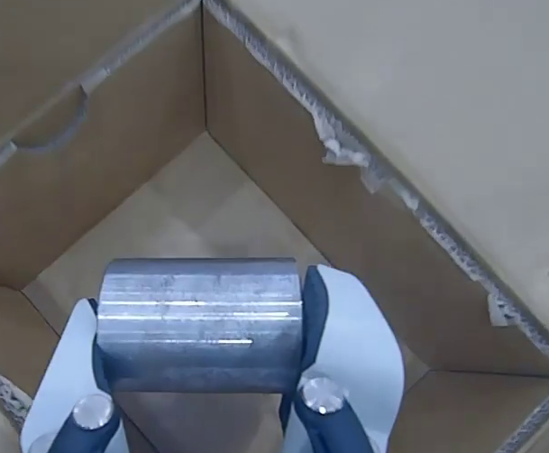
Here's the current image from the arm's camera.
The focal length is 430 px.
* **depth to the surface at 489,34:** 23 cm
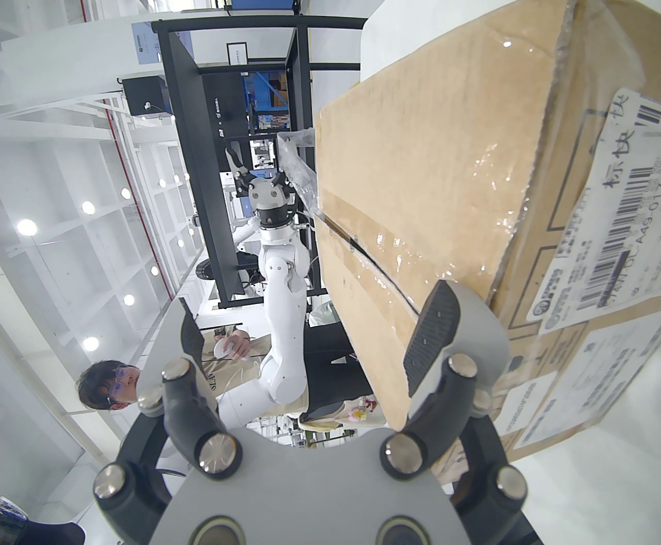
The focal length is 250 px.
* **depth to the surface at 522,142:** 7 cm
